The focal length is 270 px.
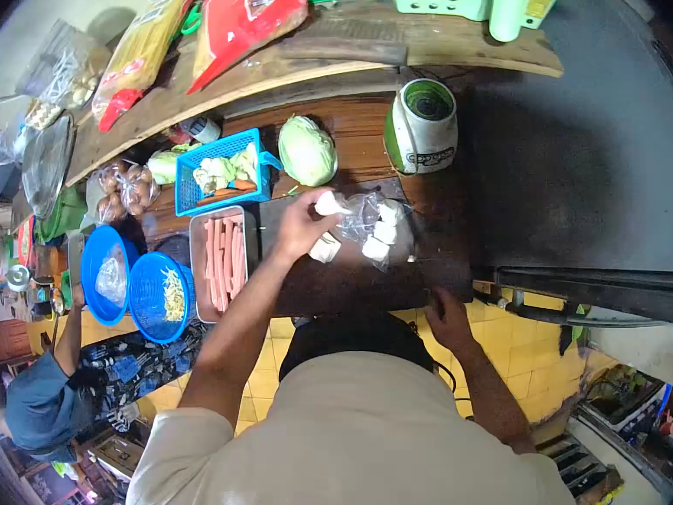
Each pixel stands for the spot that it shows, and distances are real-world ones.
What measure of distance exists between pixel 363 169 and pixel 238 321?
0.464 m

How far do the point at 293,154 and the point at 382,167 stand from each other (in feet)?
0.729

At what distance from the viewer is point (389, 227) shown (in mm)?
577

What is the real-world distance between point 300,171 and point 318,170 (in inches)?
1.57

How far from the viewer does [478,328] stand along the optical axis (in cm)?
139.0

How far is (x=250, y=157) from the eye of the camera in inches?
23.22

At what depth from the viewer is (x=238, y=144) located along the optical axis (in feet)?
2.001

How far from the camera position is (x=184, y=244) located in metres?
0.683

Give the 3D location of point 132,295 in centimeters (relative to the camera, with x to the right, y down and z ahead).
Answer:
(-56.9, 11.3, 57.5)

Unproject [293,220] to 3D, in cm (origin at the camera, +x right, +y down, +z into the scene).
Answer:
(-7.0, -5.3, 43.0)

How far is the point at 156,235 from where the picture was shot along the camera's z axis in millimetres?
714

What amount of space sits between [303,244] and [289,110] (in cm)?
46.6

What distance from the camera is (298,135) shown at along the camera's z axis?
552 mm

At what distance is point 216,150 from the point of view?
62.0 centimetres

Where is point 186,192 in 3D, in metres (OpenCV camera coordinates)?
(-0.398, -0.165, 0.616)

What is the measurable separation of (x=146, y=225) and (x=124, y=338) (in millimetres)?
537

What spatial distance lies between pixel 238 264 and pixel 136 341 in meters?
0.736

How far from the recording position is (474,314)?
1.379 m
